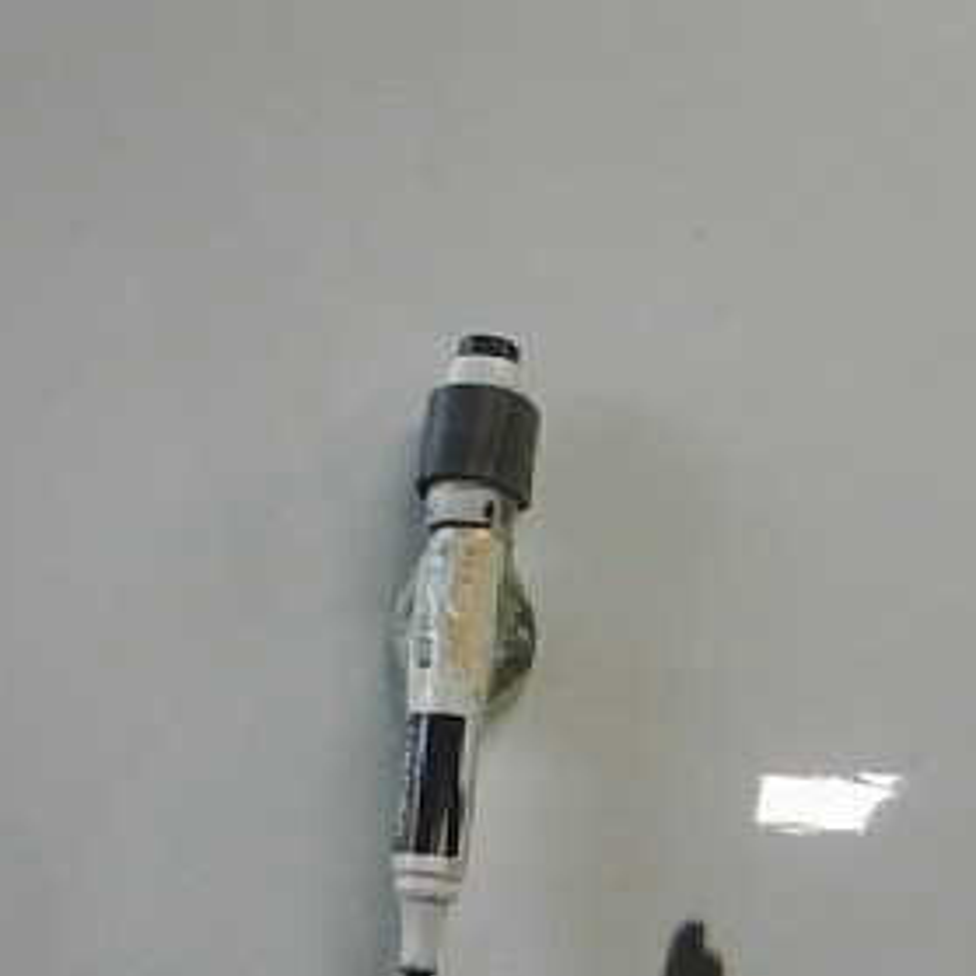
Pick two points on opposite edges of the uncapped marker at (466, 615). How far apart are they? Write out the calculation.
True span ~ 10.8 cm
Opposite edges: (459, 891), (475, 335)
Span in pixels = sqrt((475 - 459)**2 + (891 - 335)**2) = 556 px
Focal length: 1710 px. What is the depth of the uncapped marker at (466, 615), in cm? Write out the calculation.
Depth = focal length * true span / span in pixels = 1710 * 10.8 / 556 = 33.2 cm
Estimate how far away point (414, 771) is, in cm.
32.4
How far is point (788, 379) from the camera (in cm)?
38.4
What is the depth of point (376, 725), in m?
0.370
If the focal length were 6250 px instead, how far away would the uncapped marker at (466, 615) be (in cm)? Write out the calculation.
Depth = focal length * true span / span in pixels = 6250 * 10.8 / 556 = 121.4 cm
